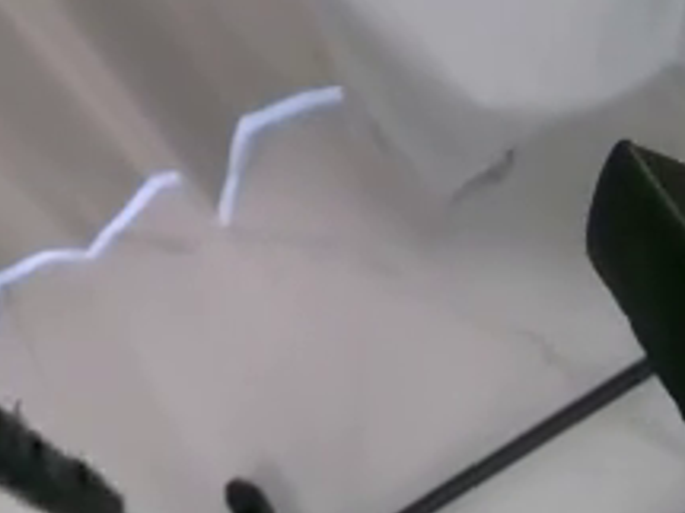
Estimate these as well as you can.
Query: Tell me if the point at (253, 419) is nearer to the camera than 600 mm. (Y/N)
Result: N
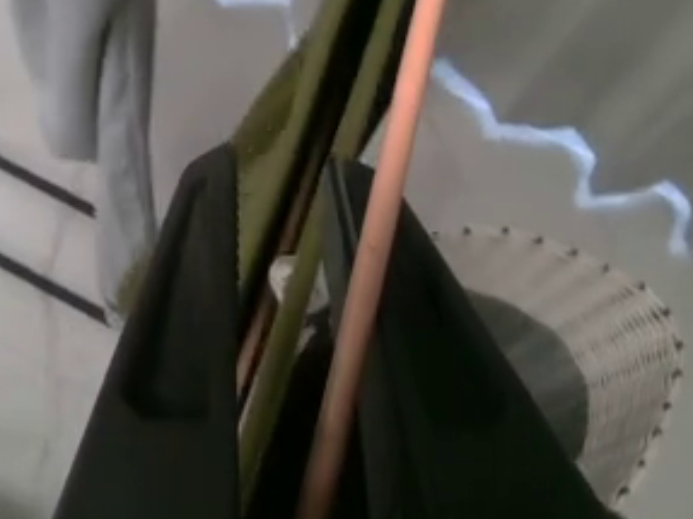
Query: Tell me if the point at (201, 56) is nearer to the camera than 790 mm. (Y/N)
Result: N
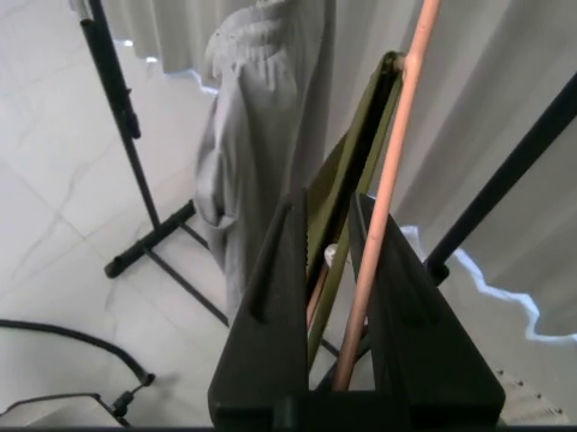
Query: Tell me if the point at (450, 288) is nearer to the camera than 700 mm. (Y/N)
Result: N
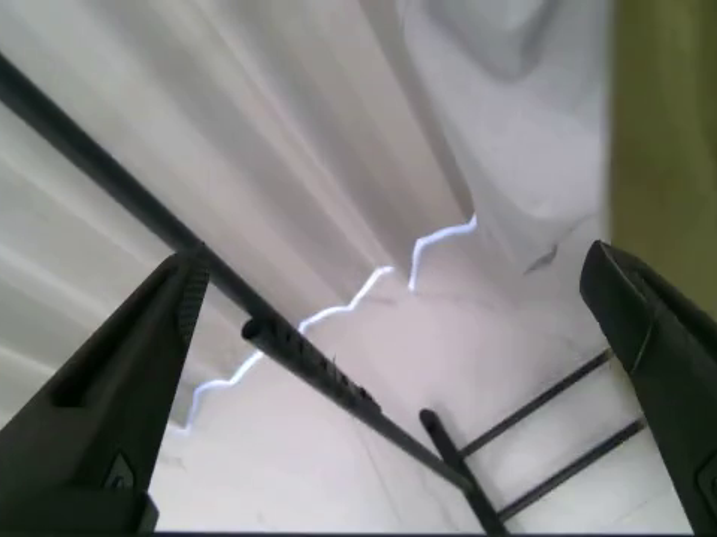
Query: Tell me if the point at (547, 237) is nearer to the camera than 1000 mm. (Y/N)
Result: Y
